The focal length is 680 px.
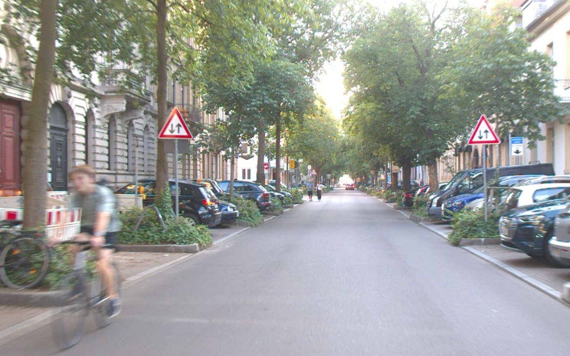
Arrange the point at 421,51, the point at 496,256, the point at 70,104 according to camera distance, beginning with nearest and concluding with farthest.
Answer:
the point at 496,256, the point at 70,104, the point at 421,51

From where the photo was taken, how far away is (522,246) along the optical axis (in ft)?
41.1

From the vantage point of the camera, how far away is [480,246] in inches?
662

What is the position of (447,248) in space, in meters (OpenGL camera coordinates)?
(4.13, -1.70, -17.05)

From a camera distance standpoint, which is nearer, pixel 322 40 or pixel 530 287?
pixel 530 287

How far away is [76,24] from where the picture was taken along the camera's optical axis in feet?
55.6

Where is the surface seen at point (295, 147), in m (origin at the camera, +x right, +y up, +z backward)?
(0.80, 2.23, -52.47)

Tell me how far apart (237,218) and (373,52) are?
928cm

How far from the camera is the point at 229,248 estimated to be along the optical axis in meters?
17.4

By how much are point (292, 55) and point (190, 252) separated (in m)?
18.5

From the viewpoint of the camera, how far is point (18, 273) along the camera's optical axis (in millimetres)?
9522

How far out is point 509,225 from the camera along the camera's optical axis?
1310 cm

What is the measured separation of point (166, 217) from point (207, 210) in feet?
9.64

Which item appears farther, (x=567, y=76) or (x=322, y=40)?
(x=322, y=40)

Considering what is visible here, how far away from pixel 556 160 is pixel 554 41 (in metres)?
5.24

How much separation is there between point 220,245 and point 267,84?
402 inches

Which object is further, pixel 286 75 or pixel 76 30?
pixel 286 75

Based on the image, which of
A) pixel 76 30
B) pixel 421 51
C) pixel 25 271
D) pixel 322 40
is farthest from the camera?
pixel 322 40

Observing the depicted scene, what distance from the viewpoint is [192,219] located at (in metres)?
17.2

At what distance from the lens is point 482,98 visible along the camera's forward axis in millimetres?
18184

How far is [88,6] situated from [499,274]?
878 cm

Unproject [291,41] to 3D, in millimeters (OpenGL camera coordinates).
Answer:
(333, 6859, -36076)

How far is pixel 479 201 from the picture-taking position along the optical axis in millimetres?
19908
